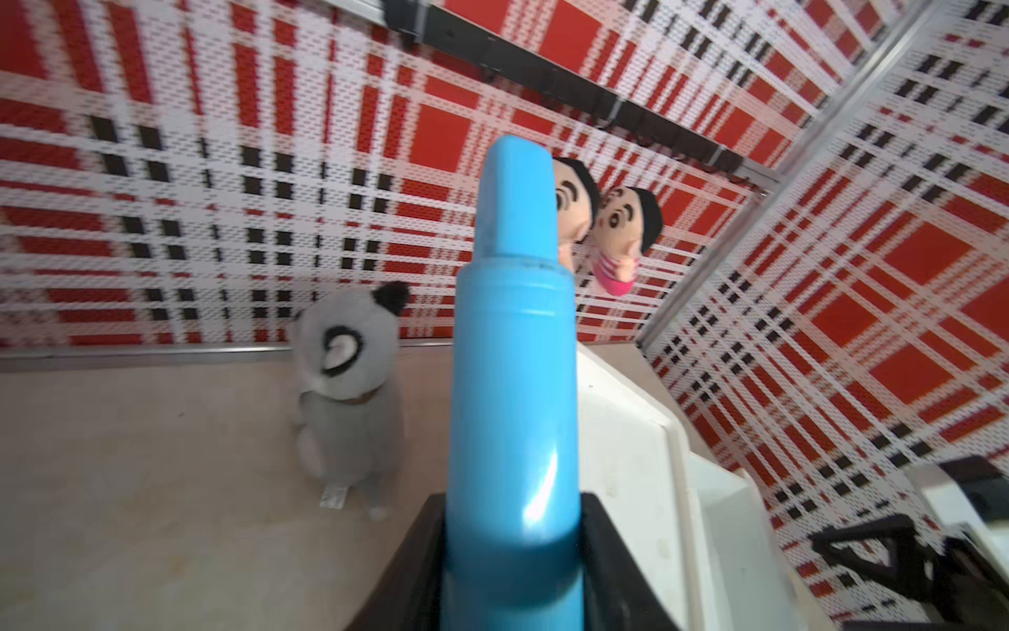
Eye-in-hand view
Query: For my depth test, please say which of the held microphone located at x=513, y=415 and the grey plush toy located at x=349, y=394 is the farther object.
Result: The grey plush toy
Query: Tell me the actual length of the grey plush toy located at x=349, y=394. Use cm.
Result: 25.7 centimeters
